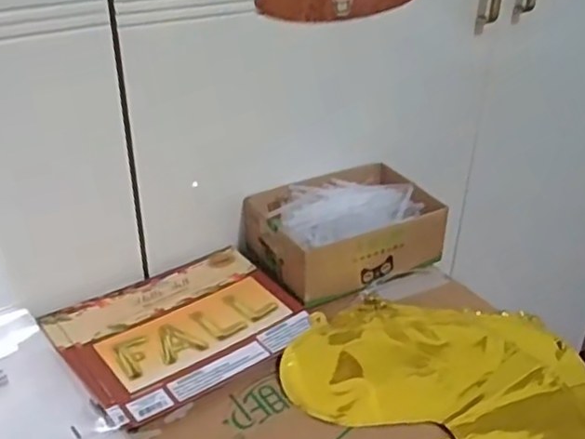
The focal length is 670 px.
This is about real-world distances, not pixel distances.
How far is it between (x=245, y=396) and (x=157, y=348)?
0.312ft

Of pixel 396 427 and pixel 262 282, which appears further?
pixel 262 282

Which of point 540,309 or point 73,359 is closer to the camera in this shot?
point 73,359

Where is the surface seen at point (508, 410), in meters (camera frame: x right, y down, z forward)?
(0.184, 0.163, 0.554)

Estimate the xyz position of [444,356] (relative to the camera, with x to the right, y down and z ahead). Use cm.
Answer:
(14.1, 12.7, 60.7)

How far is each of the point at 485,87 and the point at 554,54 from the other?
0.362 m

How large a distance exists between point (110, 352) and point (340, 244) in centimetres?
23.4

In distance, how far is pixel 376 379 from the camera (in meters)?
0.584

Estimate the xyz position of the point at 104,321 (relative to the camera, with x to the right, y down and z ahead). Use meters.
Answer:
(-0.175, 0.096, 0.638)

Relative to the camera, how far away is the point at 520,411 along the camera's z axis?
1.821 feet

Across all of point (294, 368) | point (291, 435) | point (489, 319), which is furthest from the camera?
point (489, 319)

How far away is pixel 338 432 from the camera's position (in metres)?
0.540

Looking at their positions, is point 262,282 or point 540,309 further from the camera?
point 540,309

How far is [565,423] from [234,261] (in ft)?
1.201

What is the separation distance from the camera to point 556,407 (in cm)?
56.0

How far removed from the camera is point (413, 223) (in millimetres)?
686

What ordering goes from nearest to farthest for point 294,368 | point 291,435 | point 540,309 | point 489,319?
point 291,435, point 294,368, point 489,319, point 540,309

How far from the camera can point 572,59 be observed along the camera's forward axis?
1143 millimetres

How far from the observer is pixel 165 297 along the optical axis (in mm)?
673

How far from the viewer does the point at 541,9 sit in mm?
1161

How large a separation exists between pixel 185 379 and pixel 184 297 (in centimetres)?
11.4

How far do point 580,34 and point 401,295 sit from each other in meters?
0.702

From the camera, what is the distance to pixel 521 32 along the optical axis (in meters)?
1.152
